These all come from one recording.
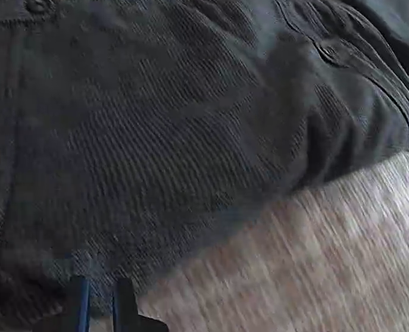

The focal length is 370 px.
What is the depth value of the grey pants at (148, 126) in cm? 19.2 cm
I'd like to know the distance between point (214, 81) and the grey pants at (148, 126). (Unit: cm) 6.3 cm
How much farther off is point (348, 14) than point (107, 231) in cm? 20.8 cm
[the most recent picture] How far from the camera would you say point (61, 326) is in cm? 8.2 cm
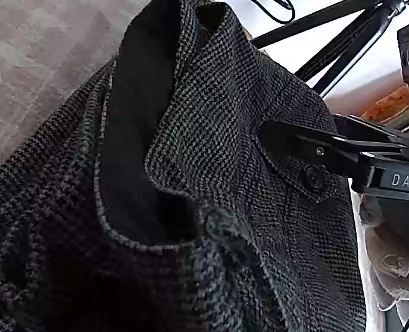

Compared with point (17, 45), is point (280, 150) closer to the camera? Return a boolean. false
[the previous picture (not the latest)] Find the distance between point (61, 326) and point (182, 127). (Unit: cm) 13.5 cm
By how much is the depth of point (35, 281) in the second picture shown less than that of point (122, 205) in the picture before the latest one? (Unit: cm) 7.6 cm
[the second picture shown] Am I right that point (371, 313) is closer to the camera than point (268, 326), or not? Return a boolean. false
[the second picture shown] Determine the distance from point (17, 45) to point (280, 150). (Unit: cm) 13.4 cm
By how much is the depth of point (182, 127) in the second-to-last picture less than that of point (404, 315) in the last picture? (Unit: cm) 5.3 cm
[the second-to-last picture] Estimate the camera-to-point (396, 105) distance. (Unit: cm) 29.1 cm
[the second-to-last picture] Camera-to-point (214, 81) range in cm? 23.2 cm
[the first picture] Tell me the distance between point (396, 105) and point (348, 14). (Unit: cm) 12.9 cm
